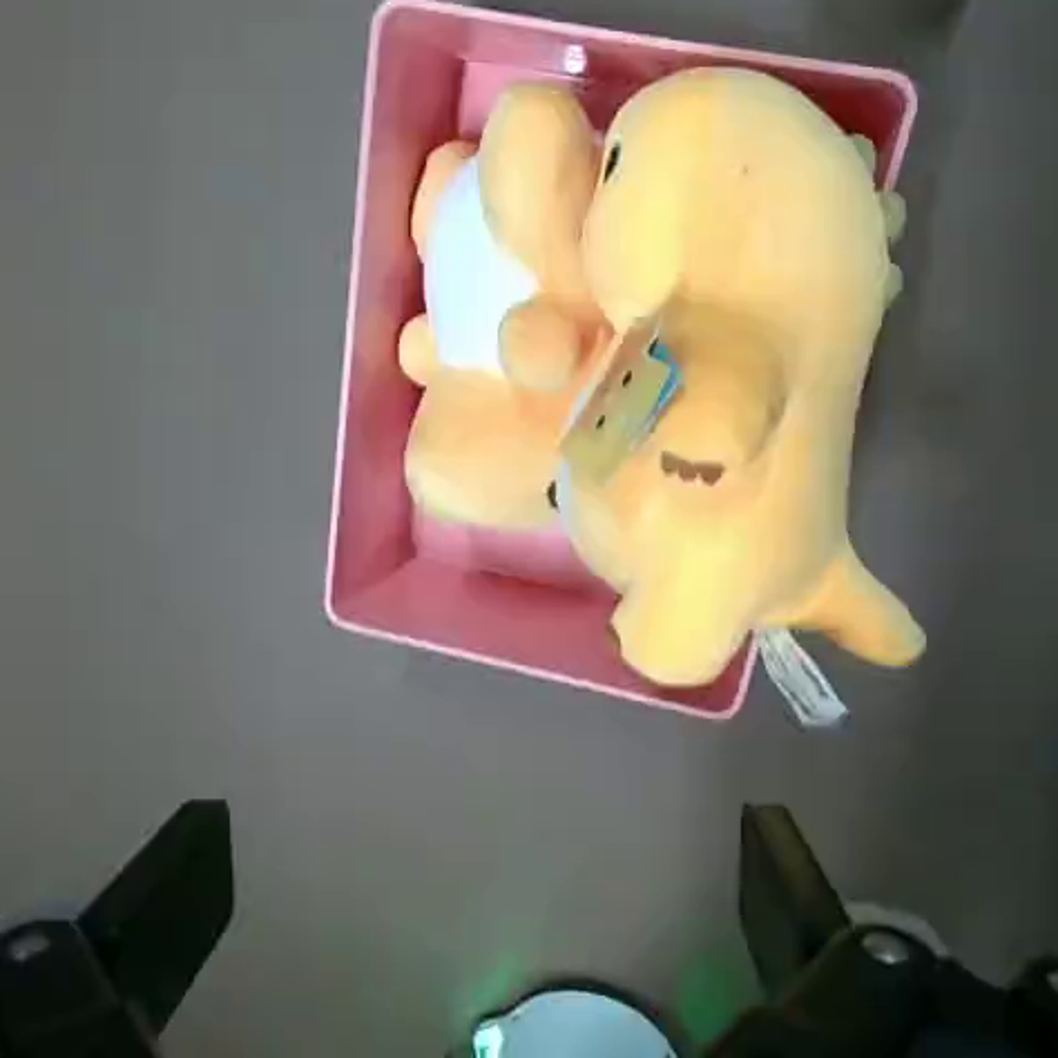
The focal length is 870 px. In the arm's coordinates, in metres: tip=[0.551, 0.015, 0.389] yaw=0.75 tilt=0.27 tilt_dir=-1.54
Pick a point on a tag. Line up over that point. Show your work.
Tag: pixel (621, 414)
Going straight down, the gripper lands at: (614, 505)
Error right in the image ≈ 0.003 m
Error up in the image ≈ 0.037 m
Image right, in the arm's axes = (cos(yaw), sin(yaw)) = (cos(0.75), sin(0.75)) = (0.732, 0.682)
Image up, in the arm's axes = (-sin(yaw), cos(yaw)) = (-0.682, 0.732)
Move = error right · image right + error up · image up = 0.003 · (0.732, 0.682) + 0.037 · (-0.682, 0.732) = (-0.023, 0.029) m
Goal = tip + move = (0.551, 0.015) + (-0.023, 0.029) = (0.528, 0.044) m
Distance to move = √((-0.023)² + 0.029²) = 0.037 m
Lined up already (within 0.02 m)? 0.037 ≥ 0.02, so no
